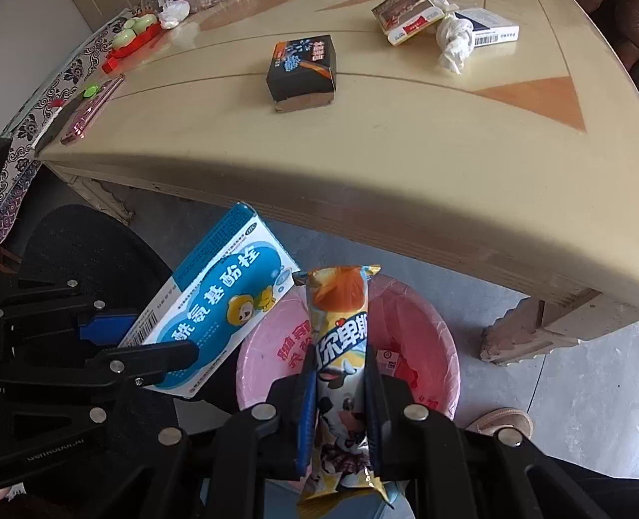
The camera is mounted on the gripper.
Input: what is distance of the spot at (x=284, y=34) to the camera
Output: Depth: 31cm.
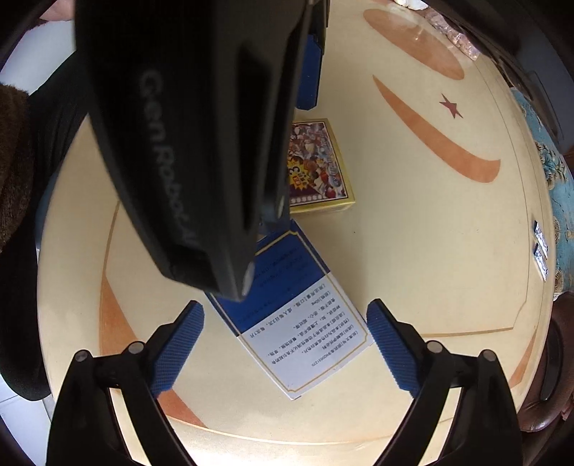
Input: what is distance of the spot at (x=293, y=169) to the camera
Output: Depth: 12cm.
